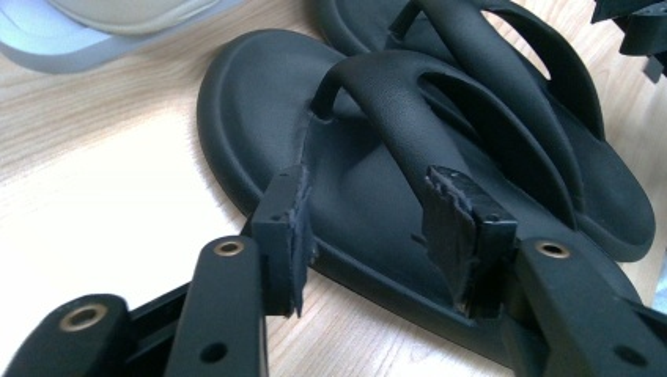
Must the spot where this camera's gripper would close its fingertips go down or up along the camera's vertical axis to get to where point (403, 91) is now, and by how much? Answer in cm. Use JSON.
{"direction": "up", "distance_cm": 4.2}

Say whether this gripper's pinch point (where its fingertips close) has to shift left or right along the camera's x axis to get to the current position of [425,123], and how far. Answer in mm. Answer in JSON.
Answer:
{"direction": "right", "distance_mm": 26}

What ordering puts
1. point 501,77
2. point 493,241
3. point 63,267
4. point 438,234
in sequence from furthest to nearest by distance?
point 501,77, point 63,267, point 438,234, point 493,241

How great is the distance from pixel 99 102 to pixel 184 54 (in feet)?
0.161

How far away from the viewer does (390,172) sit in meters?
0.179

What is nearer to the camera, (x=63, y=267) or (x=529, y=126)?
(x=63, y=267)

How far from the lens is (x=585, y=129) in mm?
260

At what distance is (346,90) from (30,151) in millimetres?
132

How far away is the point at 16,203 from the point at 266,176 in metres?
0.095

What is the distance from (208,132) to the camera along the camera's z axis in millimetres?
149

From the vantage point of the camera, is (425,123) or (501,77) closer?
(425,123)

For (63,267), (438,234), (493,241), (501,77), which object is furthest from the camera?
(501,77)

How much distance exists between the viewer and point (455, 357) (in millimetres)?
174

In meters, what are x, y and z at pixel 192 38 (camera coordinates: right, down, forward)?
(-0.076, -0.082, 0.184)

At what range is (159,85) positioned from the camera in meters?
0.167

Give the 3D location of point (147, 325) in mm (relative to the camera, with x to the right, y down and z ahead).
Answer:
(-35, 26, 64)

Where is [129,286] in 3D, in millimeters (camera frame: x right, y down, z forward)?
(-80, 39, 133)

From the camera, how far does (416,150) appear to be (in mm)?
129

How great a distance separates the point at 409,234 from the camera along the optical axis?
0.166 m

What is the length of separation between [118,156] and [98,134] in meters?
0.013

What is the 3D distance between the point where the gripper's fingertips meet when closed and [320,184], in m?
0.053

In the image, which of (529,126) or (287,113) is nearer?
(287,113)

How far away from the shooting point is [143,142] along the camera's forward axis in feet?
0.509

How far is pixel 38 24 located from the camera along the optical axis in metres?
0.147

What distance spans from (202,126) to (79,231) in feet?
0.209

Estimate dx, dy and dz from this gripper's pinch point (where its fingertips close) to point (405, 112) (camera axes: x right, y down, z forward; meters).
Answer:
(0.018, -0.032, 0.022)
